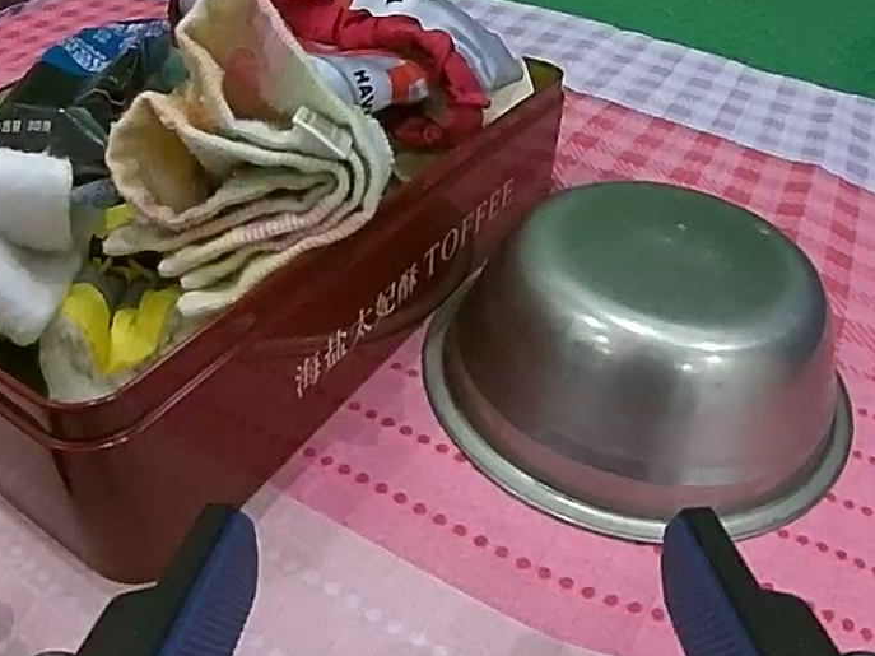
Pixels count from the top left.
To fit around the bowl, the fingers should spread 11.2 cm.
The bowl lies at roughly 17.6 cm from the camera.
